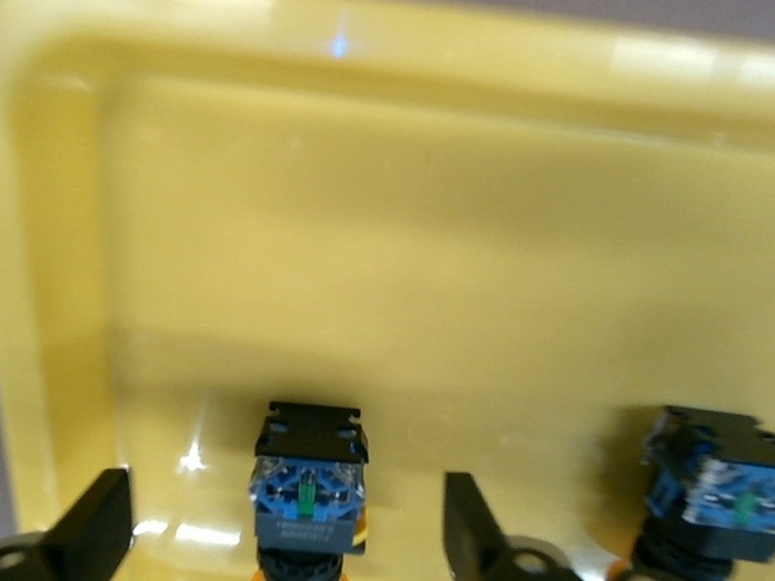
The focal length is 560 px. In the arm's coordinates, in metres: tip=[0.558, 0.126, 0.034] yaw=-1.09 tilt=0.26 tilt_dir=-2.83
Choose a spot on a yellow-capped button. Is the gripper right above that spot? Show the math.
Yellow-capped button: pixel (310, 499)
Spot straight below the gripper: (298, 459)
Gap right in the image ≈ 0.005 m
Gap up in the image ≈ -0.013 m
Image right, in the arm's axes = (cos(yaw), sin(yaw)) = (cos(-1.09), sin(-1.09)) = (0.462, -0.887)
Image up, in the arm's axes = (-sin(yaw), cos(yaw)) = (0.887, 0.462)
Move = gap right × image right + gap up × image up = 0.005 × (0.462, -0.887) + (-0.013) × (0.887, 0.462) = (-0.009, -0.010) m
Goal = tip + move = (0.558, 0.126) + (-0.009, -0.010) = (0.549, 0.116) m
Distance to move = √((-0.009)² + (-0.010)²) = 0.013 m
Lined up (within 0.02 m)? 0.013 < 0.02, so yes
